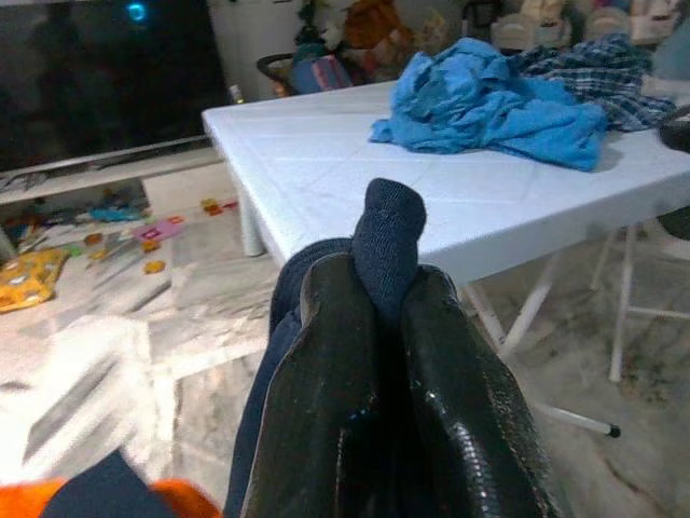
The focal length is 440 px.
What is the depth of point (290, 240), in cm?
36.8
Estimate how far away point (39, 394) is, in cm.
116.3
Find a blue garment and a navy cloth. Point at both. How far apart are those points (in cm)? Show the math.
Blue garment: pixel (458, 99), depth ~ 53.2 cm
Navy cloth: pixel (602, 70), depth ~ 57.2 cm
Difference in the image plane ~ 20.8 cm
Depth difference = 57.2 - 53.2 = 4.0 cm
Straight-line distance = sqrt(difference in the image plane**2 + depth difference**2) = sqrt(20.8**2 + 4.0**2) = 21.2 cm
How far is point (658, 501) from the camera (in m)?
0.85
